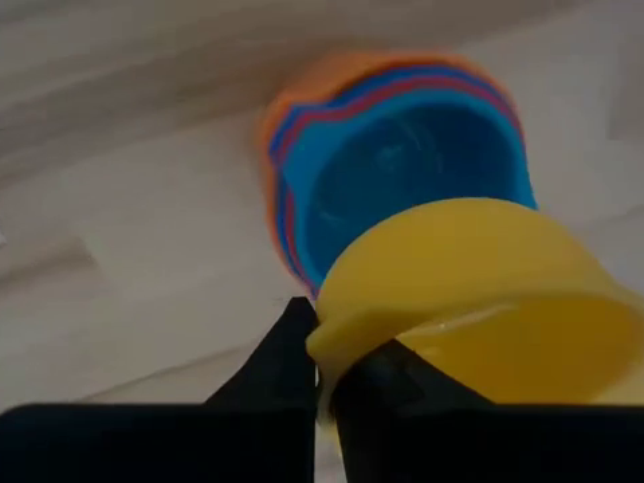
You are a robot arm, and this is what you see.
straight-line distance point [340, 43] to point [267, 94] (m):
0.03
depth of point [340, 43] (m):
0.16
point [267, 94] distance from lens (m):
0.16
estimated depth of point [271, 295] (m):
0.21
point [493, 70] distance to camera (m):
0.18
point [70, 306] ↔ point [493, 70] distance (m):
0.21
